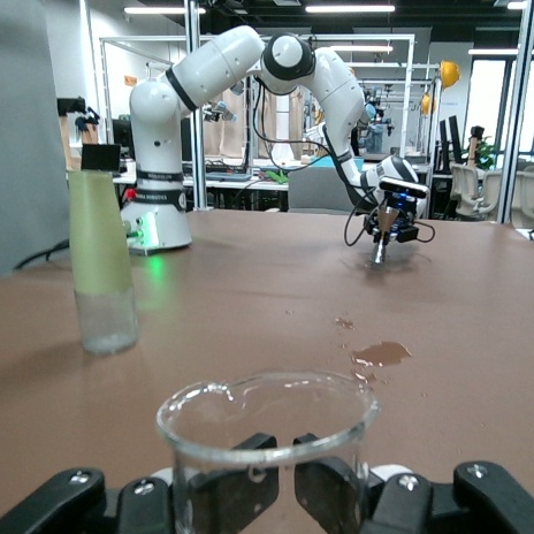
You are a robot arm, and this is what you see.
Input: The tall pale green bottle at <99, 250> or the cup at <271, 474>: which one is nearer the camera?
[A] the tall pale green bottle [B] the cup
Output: [B]
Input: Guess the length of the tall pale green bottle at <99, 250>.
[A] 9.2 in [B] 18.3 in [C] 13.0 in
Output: [A]
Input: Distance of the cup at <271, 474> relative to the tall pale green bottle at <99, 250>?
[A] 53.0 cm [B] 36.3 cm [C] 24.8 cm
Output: [A]
